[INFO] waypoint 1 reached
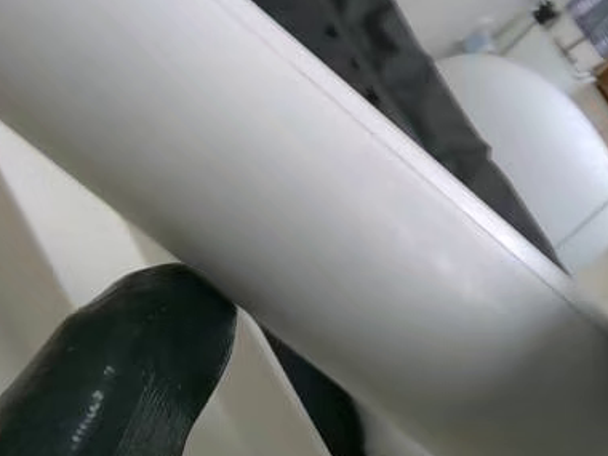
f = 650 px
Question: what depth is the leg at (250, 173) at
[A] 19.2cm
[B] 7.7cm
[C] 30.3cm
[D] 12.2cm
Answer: B

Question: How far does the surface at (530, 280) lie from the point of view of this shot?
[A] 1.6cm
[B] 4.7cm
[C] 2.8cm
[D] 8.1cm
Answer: D

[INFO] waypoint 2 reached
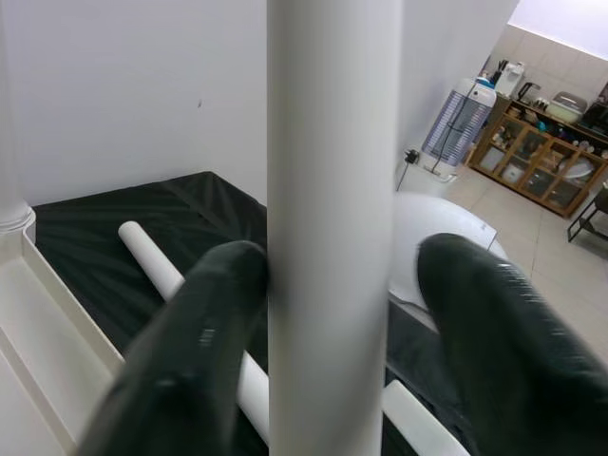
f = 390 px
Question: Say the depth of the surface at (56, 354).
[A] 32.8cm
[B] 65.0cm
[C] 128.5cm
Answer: A

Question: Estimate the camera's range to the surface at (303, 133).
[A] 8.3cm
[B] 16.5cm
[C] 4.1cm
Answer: A

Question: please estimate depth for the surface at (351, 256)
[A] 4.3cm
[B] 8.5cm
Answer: B

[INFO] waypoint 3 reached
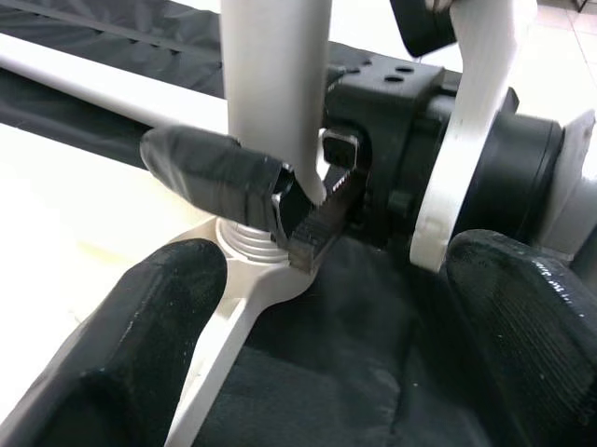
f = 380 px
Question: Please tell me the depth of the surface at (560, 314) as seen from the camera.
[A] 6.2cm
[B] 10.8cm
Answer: A

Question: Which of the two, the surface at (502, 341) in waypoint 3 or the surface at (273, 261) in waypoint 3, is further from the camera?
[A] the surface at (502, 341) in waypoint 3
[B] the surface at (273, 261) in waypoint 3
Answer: B

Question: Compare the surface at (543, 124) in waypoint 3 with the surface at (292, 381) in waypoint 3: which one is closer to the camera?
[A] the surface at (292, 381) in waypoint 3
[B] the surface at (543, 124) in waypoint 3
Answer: B

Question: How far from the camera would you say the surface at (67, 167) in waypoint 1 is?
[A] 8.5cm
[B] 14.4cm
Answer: A

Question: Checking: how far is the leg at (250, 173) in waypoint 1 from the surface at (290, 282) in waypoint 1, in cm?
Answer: 1.4cm

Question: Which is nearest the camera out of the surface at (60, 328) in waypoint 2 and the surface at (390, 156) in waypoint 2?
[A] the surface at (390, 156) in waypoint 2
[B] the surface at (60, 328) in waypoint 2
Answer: A

